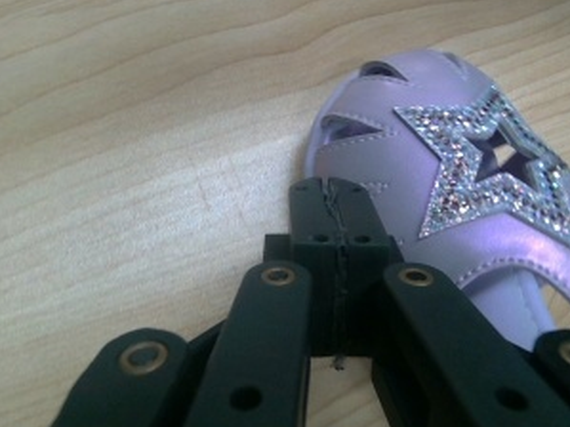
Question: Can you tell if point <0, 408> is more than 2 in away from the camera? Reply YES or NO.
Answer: YES

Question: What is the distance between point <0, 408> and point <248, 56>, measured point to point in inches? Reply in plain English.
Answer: Measured in 3D, the distance from point <0, 408> to point <248, 56> is 5.0 in.

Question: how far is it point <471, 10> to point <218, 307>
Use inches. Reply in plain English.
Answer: The 3D distance between point <471, 10> and point <218, 307> comes to 6.2 in.

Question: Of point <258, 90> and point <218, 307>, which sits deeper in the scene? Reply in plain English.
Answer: Ranking point <258, 90> and point <218, 307> by depth, the farther comes out as point <258, 90>.

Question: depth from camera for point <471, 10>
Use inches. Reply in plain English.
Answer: The camera is separated from point <471, 10> by 6.8 in.

